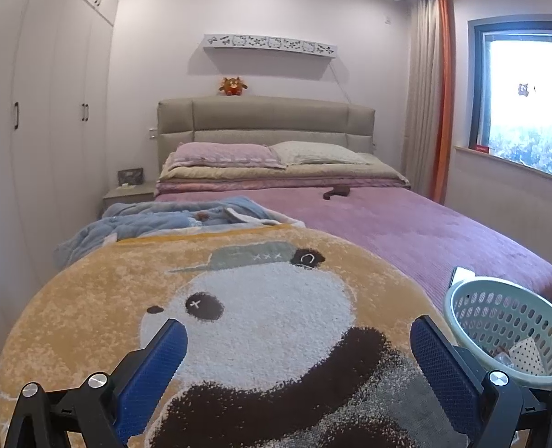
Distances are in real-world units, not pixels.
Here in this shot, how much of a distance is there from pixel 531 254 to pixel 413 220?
24.78 inches

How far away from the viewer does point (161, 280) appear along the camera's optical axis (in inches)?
14.26

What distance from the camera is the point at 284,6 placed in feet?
6.385

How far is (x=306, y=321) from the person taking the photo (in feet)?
0.971

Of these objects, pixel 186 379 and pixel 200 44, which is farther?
pixel 200 44

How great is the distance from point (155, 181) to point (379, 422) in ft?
7.741

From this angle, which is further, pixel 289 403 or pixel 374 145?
pixel 374 145

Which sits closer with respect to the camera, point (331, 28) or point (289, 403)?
point (289, 403)

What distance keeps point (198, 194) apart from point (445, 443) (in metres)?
1.536

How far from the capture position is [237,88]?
6.887 ft

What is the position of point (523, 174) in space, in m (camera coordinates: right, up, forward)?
(1.700, 0.385, 1.354)

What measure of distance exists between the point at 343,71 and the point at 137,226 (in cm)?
238.2

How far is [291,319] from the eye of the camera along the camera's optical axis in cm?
30.0

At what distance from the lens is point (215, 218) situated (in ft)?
2.512

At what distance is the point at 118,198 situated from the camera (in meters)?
1.907

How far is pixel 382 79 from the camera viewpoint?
2382mm

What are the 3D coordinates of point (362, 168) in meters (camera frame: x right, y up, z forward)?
(0.591, 0.389, 1.857)
